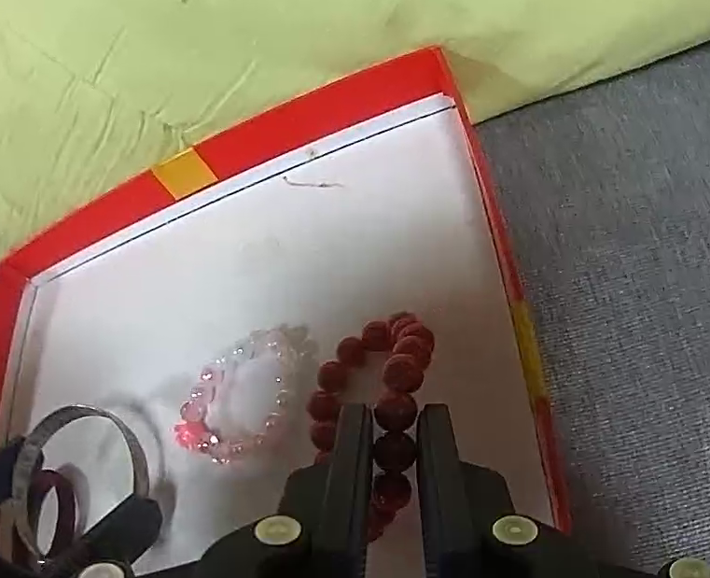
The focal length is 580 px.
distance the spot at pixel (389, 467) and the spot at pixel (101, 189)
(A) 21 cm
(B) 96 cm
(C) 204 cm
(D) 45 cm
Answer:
(A) 21 cm
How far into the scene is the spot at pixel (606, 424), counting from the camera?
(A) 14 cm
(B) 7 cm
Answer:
(A) 14 cm
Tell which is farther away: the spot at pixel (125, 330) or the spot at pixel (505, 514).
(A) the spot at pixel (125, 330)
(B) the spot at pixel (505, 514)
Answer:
(A) the spot at pixel (125, 330)
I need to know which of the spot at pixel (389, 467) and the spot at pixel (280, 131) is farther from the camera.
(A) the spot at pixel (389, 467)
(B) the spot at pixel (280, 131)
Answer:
(B) the spot at pixel (280, 131)
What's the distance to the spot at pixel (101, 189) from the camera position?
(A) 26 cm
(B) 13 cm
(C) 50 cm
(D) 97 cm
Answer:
(A) 26 cm
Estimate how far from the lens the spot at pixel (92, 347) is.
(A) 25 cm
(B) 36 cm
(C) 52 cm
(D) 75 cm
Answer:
(A) 25 cm
